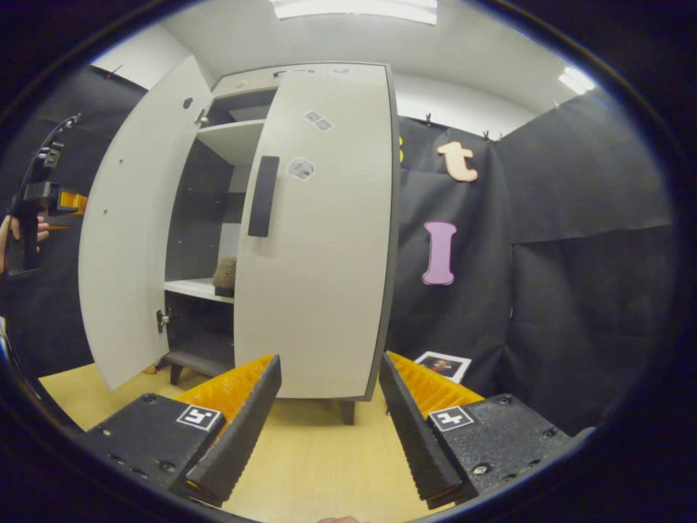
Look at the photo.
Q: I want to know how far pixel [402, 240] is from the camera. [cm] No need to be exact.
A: 94 centimeters
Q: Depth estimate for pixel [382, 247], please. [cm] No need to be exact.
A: 40 centimeters
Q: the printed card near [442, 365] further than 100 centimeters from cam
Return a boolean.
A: false
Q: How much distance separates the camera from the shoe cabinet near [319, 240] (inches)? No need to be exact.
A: 15 inches
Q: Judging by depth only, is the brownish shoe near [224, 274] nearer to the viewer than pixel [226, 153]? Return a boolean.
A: true
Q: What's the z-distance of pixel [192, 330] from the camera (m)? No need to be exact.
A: 0.53 meters
